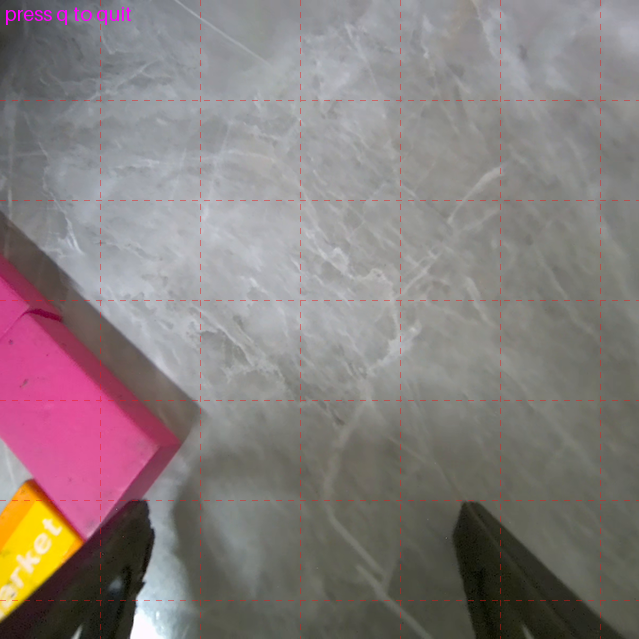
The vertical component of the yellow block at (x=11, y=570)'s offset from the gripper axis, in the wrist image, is 1 cm down.
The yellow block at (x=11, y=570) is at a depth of 9 cm.
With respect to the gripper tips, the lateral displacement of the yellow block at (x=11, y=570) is 8 cm to the left.
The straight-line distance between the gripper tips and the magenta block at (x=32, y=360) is 9 cm.
